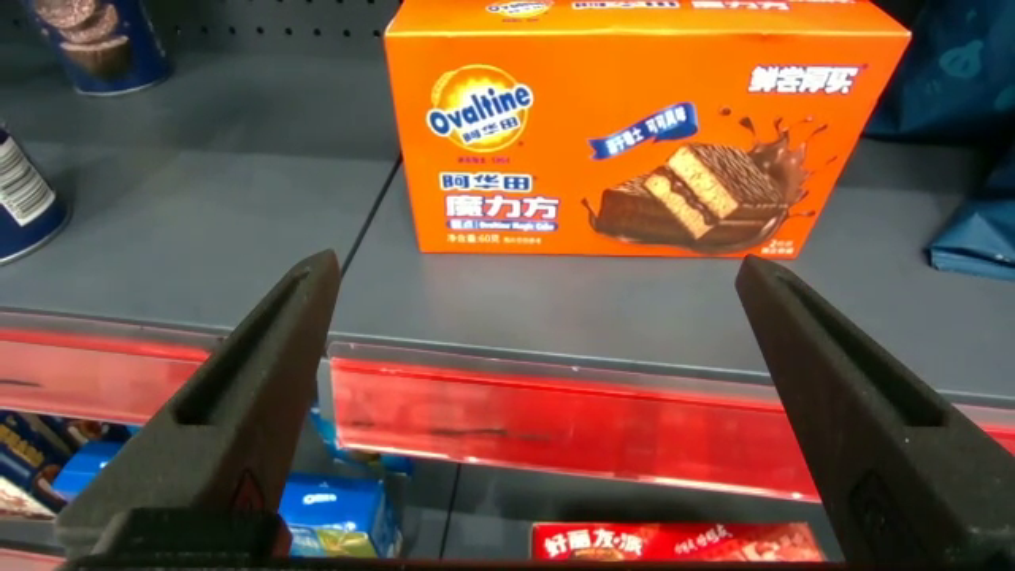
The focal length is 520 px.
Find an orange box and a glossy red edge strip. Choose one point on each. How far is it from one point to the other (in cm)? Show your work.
Orange box: at (625, 127), depth ≈ 22.4 cm
Glossy red edge strip: at (703, 441), depth ≈ 22.1 cm
Gap across the image ≈ 13.9 cm
Depth gap = 22.4 - 22.1 = 0.3 cm
Total distance = sqrt(gap across the image^2 + depth gap^2) = sqrt(13.9^2 + 0.3^2) = 13.9 cm
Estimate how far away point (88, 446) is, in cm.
54.9
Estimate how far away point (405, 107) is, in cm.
22.4
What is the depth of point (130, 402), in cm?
25.8
